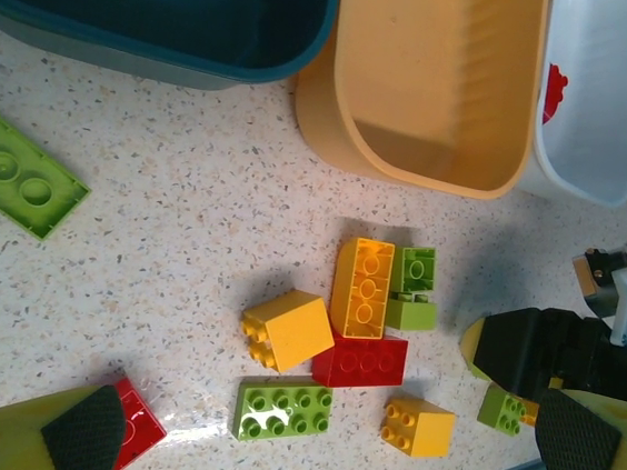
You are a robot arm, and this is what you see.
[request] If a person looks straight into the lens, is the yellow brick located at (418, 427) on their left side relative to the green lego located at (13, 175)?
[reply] yes
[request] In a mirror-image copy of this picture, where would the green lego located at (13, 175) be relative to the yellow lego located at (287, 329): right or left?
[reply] right
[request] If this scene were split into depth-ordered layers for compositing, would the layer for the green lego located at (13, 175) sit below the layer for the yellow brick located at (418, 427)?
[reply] no
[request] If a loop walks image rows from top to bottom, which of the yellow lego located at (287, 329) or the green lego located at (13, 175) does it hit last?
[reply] the yellow lego
